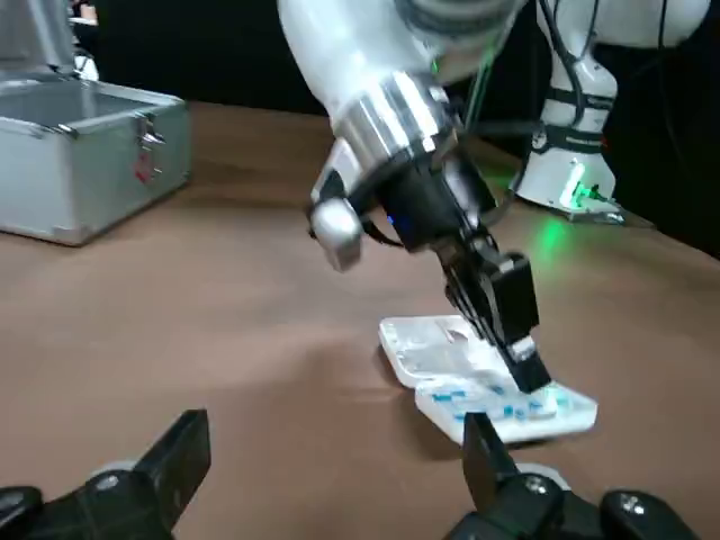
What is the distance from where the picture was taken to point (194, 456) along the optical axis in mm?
129

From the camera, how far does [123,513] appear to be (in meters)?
0.081

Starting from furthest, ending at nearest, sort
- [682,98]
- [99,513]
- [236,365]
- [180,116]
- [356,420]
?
[682,98] → [180,116] → [236,365] → [356,420] → [99,513]

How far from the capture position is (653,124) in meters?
0.800

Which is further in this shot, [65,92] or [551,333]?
[65,92]

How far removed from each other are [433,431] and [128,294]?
28.8 centimetres

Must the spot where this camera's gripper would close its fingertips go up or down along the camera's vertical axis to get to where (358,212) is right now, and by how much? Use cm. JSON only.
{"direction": "up", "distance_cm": 9.1}

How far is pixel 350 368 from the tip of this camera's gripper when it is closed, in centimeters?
19.6

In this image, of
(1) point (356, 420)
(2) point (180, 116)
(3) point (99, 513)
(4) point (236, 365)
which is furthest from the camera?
(2) point (180, 116)

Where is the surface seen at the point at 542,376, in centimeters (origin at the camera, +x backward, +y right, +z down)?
(-28.1, 11.7, 6.5)

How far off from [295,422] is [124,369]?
0.426ft

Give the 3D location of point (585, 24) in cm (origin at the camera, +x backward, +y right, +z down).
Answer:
(-70.5, 36.4, -41.1)

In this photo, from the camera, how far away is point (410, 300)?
18.02 inches

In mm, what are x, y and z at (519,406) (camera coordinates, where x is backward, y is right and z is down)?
(-308, 111, 92)

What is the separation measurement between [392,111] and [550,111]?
2.119 feet

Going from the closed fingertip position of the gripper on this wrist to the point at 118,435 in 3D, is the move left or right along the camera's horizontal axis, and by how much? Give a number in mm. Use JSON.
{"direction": "left", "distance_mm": 140}

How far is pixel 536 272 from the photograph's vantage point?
57.2 cm

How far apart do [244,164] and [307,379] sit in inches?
21.56

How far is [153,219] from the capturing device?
20.74 inches

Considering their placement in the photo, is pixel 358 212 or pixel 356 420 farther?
pixel 356 420

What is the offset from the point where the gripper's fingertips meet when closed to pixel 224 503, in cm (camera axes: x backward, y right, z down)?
(-8.2, -6.7, 7.4)

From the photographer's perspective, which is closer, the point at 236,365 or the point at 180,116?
the point at 236,365

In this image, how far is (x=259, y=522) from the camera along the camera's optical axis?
23.1 cm

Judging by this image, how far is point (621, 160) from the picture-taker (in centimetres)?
86.2

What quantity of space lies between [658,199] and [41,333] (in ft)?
3.119

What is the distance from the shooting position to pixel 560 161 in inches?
30.99

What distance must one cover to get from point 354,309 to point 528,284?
0.207 m
